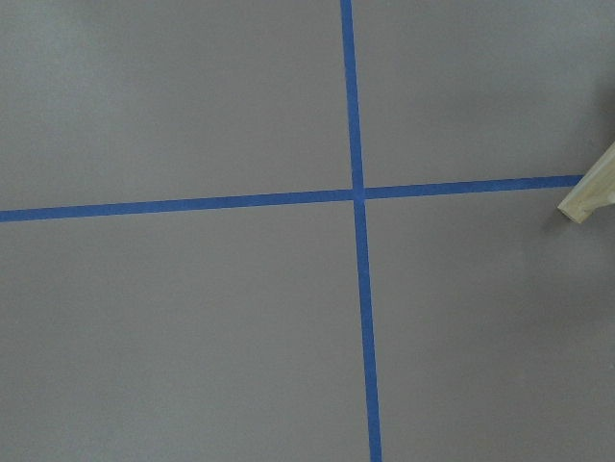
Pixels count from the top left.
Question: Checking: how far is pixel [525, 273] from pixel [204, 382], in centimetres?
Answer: Around 28.3 cm

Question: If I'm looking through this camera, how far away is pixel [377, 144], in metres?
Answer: Around 0.407 m

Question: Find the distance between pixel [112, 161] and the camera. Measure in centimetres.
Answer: Around 40.8 cm

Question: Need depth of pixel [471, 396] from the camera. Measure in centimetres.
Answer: Around 38.7 cm

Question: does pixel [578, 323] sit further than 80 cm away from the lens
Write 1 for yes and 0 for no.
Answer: 0

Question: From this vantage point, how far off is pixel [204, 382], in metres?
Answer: Around 0.390 m

